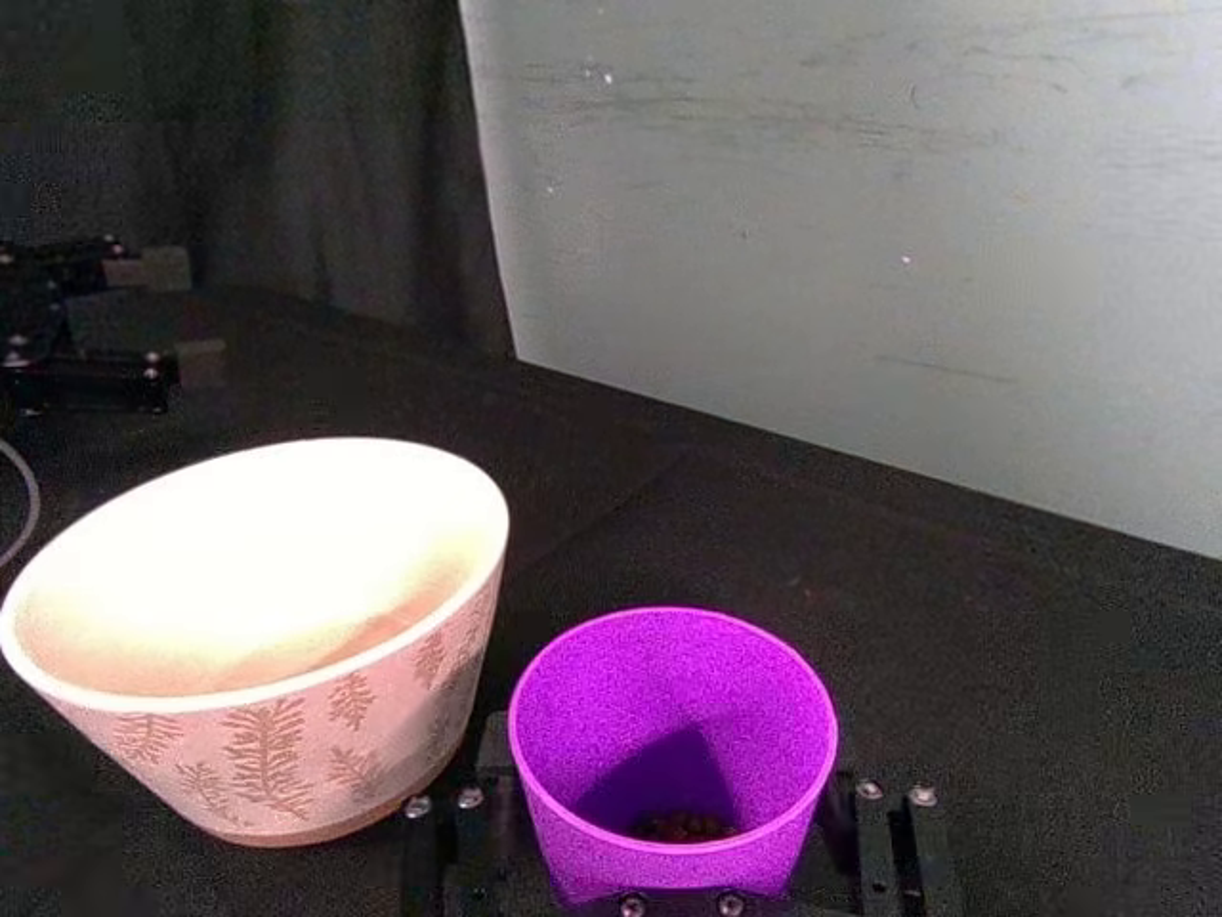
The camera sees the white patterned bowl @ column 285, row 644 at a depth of 27.3 cm.
